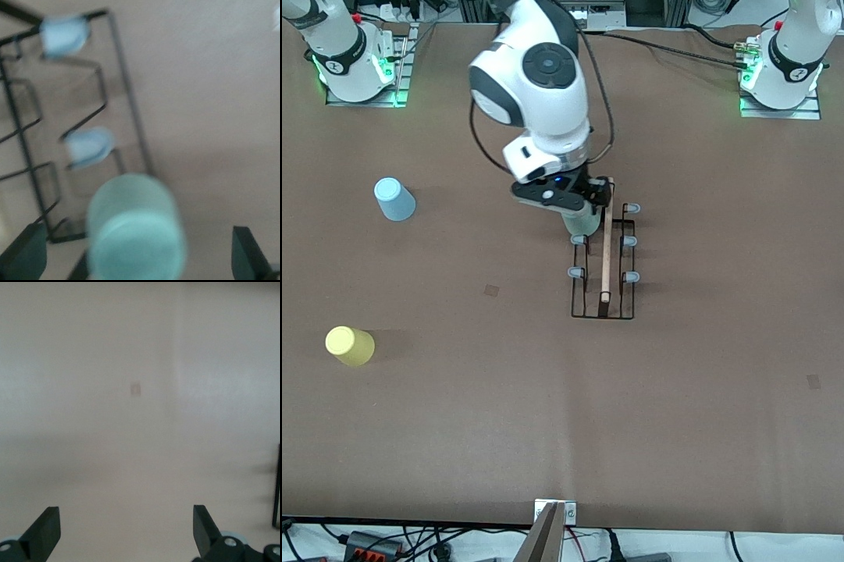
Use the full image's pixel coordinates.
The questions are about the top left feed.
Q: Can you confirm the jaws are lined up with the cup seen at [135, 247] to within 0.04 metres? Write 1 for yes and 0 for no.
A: 1
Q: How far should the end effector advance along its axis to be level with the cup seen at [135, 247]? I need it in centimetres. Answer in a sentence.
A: The fingertips would come level with the cup seen at [135, 247] after a forward move of 2.8 centimetres.
